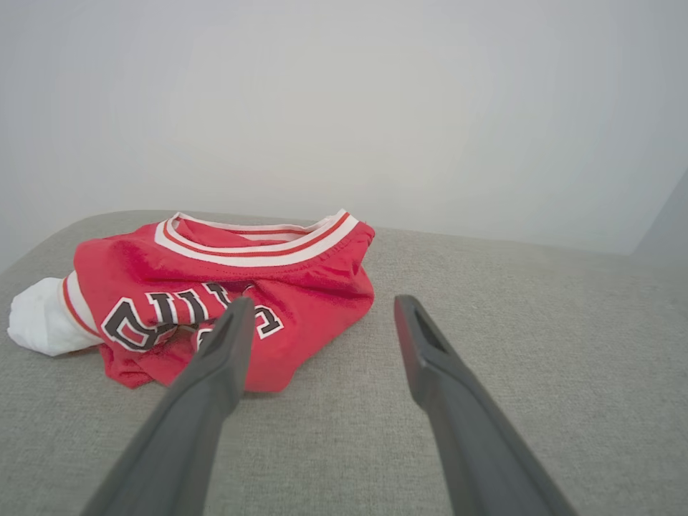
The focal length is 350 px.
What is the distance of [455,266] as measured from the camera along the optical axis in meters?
0.38

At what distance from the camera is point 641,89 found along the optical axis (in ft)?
1.83

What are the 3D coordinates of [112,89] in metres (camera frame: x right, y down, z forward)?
(-0.348, -0.253, 0.498)

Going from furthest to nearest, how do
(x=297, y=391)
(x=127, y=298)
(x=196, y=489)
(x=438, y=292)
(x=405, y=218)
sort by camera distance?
(x=405, y=218) > (x=438, y=292) > (x=297, y=391) > (x=127, y=298) > (x=196, y=489)

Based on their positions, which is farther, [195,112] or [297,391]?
[195,112]

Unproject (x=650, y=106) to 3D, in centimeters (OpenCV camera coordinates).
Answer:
(50.9, -25.2, 57.4)

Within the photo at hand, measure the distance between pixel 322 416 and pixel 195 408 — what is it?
16.6cm

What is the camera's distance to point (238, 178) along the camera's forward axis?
1.923ft

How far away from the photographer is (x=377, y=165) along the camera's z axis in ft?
1.95

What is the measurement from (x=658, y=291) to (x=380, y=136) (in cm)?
41.2

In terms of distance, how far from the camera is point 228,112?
1.741ft

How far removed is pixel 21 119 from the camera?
0.51 m

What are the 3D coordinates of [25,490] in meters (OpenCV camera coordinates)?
(-0.167, 0.123, 0.171)

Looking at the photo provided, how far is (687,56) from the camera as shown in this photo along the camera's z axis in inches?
21.06

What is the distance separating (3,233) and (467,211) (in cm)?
86.2

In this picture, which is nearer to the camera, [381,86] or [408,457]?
[408,457]

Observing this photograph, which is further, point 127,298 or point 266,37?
point 266,37

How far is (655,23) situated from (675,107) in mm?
151

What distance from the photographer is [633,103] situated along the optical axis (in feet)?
1.87

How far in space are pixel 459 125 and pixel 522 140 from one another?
0.11 m

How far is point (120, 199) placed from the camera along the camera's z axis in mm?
592

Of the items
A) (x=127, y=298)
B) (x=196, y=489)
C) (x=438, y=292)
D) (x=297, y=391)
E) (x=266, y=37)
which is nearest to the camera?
(x=196, y=489)

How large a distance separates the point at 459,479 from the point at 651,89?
757 millimetres
